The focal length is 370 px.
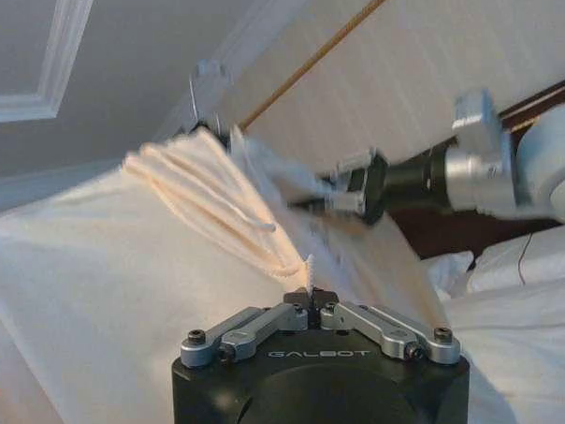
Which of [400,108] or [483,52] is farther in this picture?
[400,108]

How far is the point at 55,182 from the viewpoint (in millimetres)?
3086

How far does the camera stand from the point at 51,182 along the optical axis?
3.067 meters

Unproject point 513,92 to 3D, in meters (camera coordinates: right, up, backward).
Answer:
(0.991, 0.515, -1.558)

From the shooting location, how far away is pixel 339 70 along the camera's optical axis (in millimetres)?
2063

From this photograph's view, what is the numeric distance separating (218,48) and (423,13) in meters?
1.336

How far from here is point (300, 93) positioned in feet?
7.513

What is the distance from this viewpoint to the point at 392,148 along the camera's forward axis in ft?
6.504

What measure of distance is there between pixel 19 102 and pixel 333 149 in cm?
191.4

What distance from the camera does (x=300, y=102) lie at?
7.572 ft

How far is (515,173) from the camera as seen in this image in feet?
1.018

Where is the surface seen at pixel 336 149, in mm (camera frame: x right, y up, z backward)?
(325, 377, -2218)

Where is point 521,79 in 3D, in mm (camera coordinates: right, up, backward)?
(1008, 560, -1527)

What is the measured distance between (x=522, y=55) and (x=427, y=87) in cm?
39.8

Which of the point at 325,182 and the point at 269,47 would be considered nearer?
the point at 325,182

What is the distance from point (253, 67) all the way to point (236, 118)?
0.415 metres

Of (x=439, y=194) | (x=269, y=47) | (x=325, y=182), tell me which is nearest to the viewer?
(x=439, y=194)

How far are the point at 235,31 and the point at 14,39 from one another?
1181mm

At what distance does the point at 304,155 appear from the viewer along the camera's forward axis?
2.407 metres

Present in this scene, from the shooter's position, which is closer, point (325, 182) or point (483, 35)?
point (325, 182)

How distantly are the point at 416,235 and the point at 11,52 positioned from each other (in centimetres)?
228.6

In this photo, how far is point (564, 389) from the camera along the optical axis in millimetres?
664

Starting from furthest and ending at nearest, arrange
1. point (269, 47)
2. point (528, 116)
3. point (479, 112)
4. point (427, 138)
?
1. point (269, 47)
2. point (427, 138)
3. point (528, 116)
4. point (479, 112)
